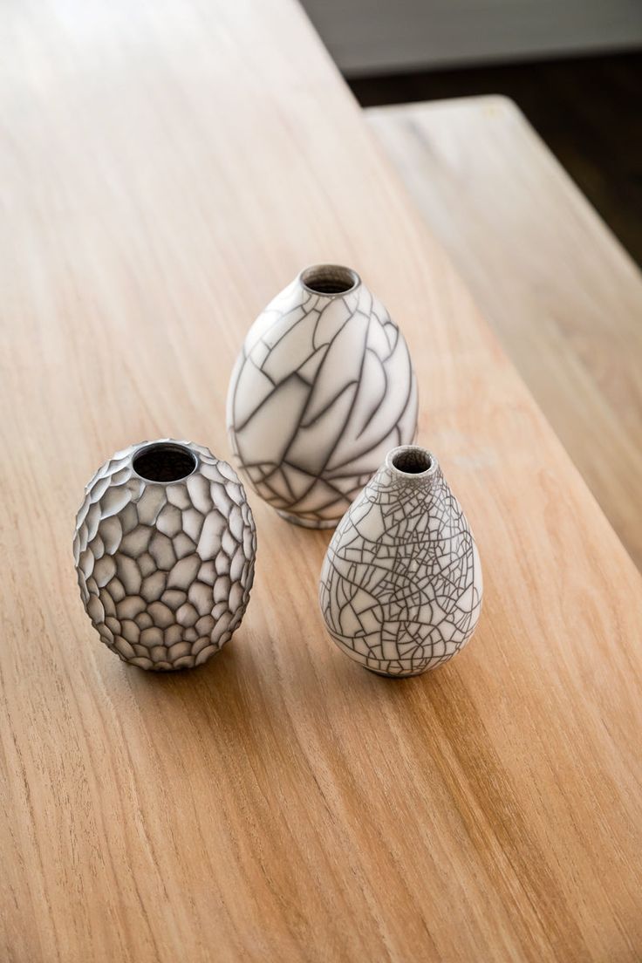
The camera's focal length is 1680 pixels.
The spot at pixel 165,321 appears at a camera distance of 112.8 centimetres.
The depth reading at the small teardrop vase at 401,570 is 82.0 centimetres.
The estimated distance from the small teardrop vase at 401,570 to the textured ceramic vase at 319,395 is 11.9 centimetres.
